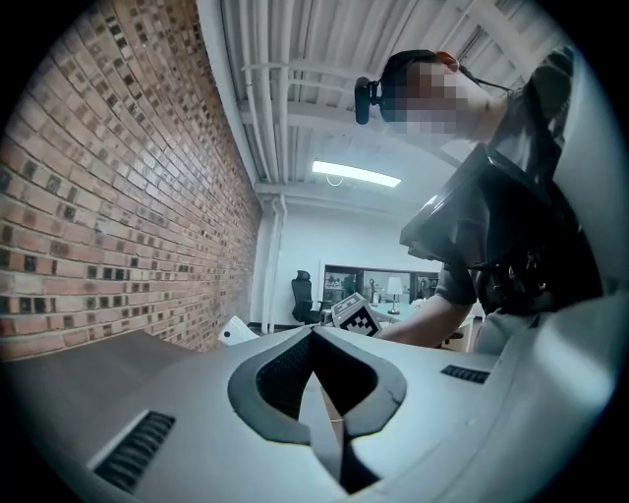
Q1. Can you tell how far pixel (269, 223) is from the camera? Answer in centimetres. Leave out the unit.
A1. 273.4

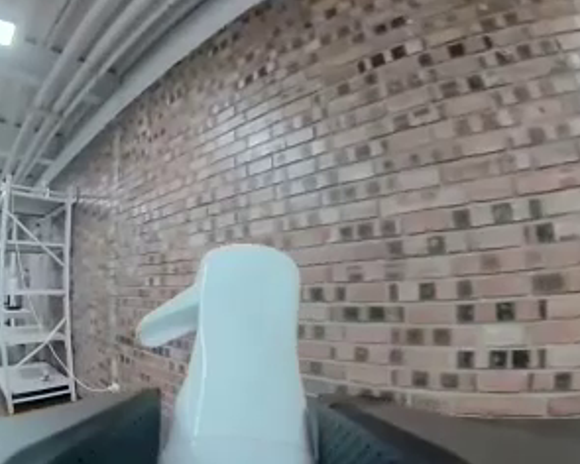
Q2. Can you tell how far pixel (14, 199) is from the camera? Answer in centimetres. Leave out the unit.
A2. 198.4

